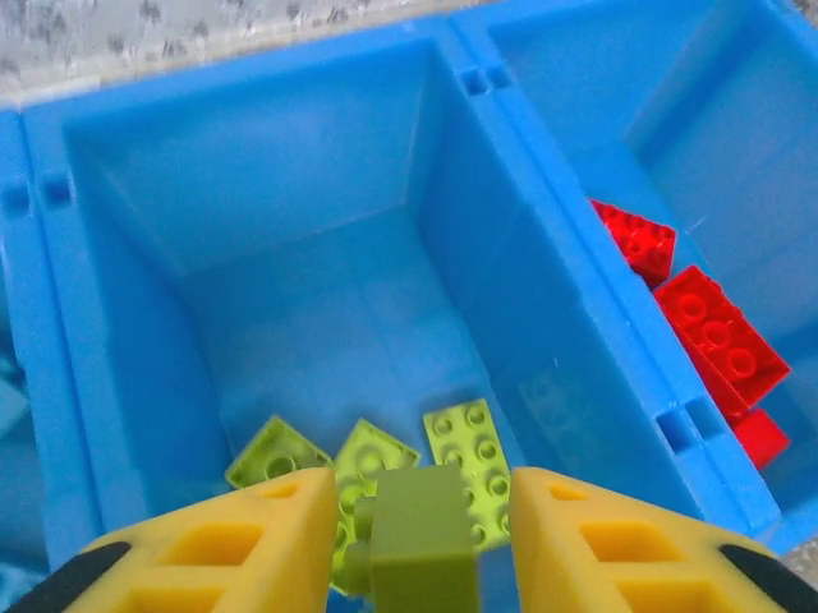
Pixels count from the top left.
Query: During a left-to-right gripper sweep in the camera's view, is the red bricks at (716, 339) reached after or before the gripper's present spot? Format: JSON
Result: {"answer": "after"}
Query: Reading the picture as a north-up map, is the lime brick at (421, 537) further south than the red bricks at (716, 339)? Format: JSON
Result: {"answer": "yes"}
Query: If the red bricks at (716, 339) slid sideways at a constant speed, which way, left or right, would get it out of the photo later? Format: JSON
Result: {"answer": "left"}
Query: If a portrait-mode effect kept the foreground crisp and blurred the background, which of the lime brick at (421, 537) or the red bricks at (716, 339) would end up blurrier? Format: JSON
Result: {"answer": "the red bricks"}
